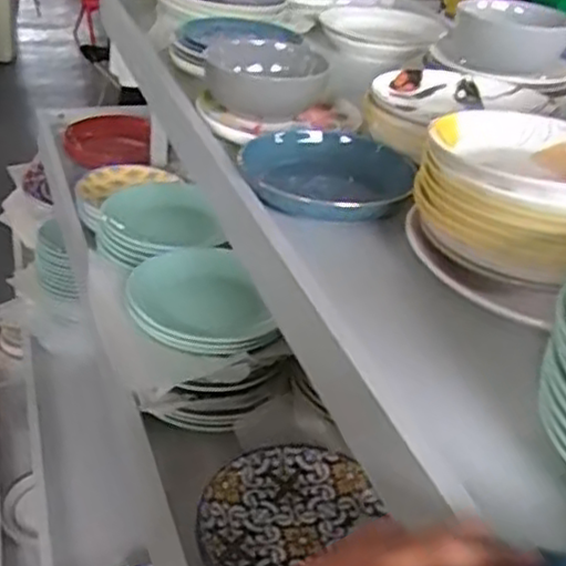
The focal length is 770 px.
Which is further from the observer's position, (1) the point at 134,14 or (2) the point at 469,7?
(1) the point at 134,14

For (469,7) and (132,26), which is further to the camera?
(132,26)

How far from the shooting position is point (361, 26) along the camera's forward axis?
1.33 m

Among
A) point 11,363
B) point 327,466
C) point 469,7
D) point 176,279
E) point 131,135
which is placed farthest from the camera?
point 11,363

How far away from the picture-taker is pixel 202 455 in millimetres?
873

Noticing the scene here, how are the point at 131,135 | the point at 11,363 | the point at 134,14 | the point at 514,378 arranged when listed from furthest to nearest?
1. the point at 11,363
2. the point at 131,135
3. the point at 134,14
4. the point at 514,378

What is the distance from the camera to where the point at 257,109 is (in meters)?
0.93

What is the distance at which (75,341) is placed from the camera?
1.52 metres

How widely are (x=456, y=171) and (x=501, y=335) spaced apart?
190mm

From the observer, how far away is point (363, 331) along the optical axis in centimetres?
78.3

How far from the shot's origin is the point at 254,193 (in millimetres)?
764

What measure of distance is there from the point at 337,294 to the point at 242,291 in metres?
0.22

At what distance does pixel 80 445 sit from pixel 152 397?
80.1 centimetres

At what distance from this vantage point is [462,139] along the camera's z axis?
706 millimetres

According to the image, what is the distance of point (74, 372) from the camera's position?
153.7 cm

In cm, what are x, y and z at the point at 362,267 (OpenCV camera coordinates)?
(7.7, -1.5, 75.1)

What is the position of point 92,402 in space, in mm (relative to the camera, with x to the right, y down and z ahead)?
(-379, 238, 1515)

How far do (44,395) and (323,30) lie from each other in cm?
91.8

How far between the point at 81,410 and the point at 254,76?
0.87 m

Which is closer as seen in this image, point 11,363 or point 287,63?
point 287,63

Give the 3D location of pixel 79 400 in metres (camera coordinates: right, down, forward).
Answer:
(-0.412, 0.237, 1.536)

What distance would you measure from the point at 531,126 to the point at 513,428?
0.28 meters

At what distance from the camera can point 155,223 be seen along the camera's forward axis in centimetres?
112.8
